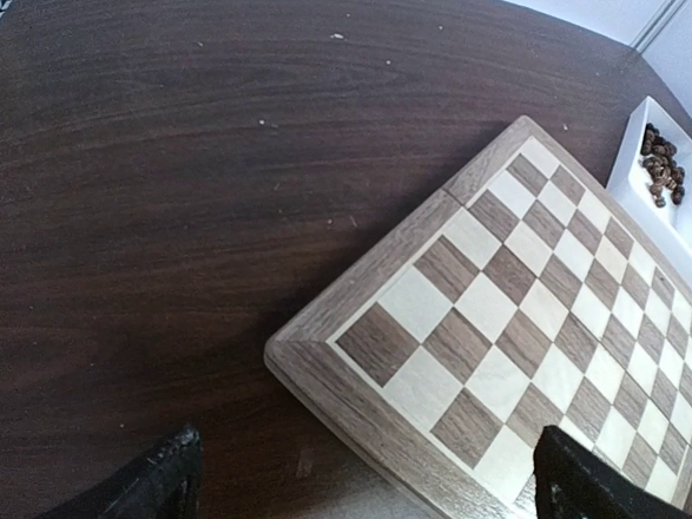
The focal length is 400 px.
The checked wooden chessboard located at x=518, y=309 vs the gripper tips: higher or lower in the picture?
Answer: The checked wooden chessboard located at x=518, y=309 is higher in the picture.
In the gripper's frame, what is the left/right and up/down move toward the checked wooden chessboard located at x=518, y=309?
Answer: The gripper should go 3.3 in to the right and 1.3 in down.
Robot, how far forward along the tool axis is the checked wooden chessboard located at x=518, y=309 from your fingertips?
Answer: About 4.7 in, forward only.
